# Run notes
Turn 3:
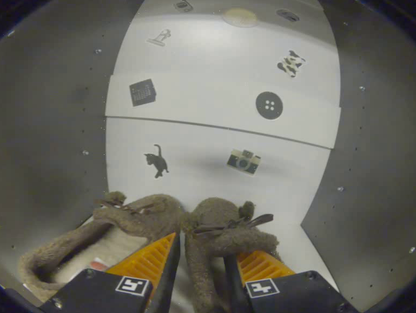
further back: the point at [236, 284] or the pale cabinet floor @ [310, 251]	The pale cabinet floor @ [310, 251].
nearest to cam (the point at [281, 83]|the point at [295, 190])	The point at [281, 83].
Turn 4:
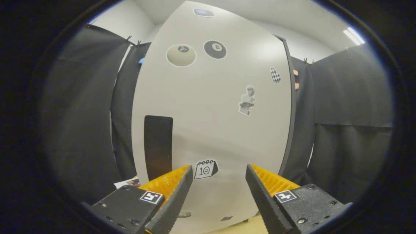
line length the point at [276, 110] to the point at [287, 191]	9.2in.
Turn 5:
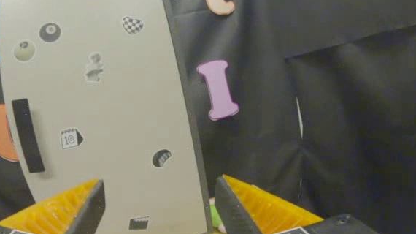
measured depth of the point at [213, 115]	44.2in.
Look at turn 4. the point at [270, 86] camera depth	9.6in.
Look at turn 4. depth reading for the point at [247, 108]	8.6in.
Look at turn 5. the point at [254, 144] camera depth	47.9in.
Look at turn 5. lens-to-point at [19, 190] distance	29.2in.
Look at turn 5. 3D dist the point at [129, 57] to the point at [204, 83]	26.9in.
